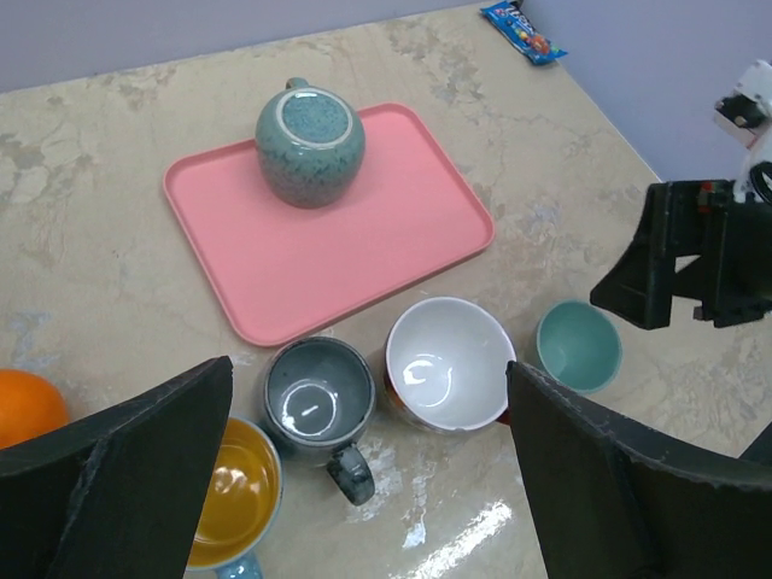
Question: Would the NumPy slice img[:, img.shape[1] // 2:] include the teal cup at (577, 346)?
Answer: yes

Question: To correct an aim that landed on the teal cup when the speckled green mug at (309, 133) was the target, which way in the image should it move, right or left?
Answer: left

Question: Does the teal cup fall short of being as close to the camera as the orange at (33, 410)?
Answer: yes

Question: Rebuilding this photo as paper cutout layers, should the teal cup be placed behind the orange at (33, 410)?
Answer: yes

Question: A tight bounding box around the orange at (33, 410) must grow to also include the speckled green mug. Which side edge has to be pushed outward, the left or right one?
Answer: right

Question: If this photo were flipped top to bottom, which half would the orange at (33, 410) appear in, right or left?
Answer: left

